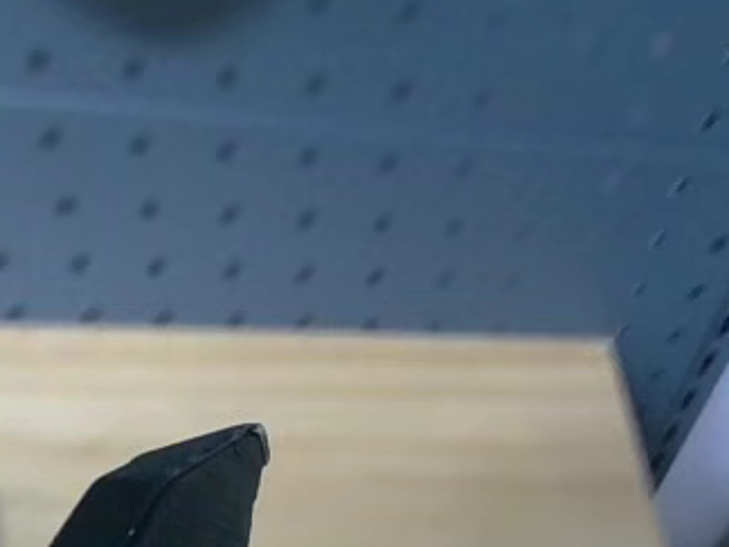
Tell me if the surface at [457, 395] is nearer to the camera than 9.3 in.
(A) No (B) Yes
(A)
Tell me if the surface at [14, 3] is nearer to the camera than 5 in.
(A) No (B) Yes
(A)
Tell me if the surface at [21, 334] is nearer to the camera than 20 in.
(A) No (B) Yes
(B)
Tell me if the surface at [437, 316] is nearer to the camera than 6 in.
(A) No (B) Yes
(A)
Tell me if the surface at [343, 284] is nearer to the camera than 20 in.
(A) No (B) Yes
(B)
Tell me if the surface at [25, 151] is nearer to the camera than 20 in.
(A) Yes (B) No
(A)
